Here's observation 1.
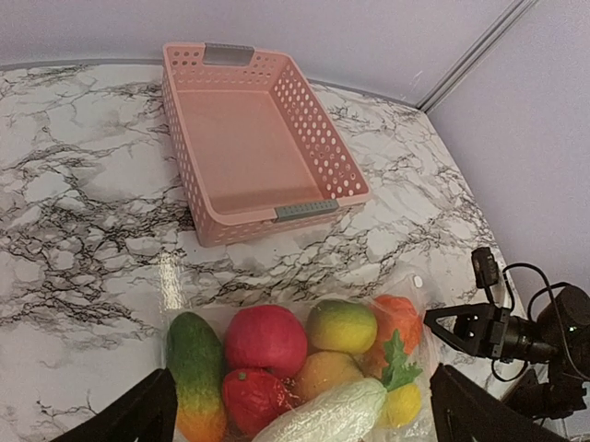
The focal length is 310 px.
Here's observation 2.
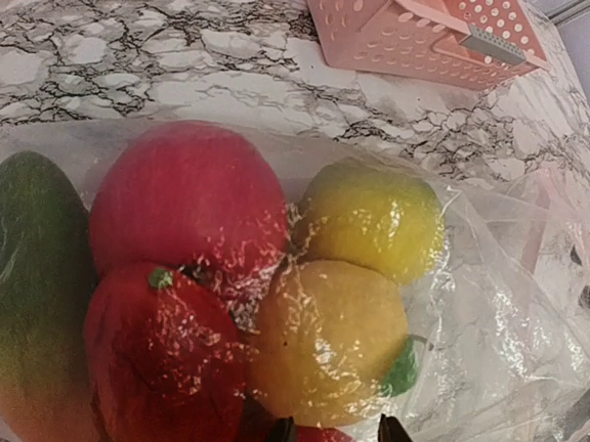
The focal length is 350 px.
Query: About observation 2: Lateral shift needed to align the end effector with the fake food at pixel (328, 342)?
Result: 0.3 centimeters left
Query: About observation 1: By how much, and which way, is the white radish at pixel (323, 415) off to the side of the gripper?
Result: 1.5 centimeters right
